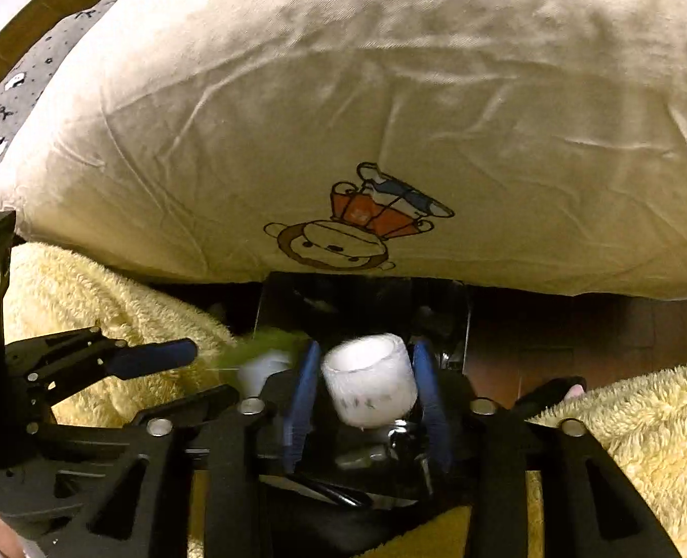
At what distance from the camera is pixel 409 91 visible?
78 mm

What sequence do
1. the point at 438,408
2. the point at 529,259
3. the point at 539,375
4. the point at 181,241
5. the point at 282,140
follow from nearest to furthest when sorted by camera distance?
the point at 438,408 < the point at 282,140 < the point at 529,259 < the point at 181,241 < the point at 539,375

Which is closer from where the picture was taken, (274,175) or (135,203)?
(274,175)

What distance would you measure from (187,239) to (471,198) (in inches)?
7.31

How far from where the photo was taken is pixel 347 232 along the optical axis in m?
0.170

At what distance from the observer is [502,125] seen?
0.256 ft

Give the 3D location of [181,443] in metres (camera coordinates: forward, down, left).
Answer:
(0.066, 0.043, 0.043)

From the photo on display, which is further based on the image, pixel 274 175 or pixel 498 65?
pixel 274 175

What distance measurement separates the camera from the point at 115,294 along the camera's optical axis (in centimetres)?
26.3

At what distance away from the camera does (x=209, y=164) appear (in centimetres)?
12.4

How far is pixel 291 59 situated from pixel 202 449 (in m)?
0.110

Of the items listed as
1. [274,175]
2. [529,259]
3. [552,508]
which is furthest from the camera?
[529,259]

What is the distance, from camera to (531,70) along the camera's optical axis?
58 mm

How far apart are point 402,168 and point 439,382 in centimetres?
7.7

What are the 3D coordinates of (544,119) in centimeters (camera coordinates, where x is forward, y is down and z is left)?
(7.0, -4.8, -5.9)

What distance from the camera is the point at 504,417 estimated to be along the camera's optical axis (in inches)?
2.79

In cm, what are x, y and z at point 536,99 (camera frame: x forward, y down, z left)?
(6.5, -5.1, -5.4)

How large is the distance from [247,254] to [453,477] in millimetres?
201

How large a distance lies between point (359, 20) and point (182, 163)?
10.2cm

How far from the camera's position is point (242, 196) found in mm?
146

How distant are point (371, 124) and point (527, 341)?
1.283ft

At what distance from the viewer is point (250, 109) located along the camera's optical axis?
0.093 m

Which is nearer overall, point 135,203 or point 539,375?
point 135,203
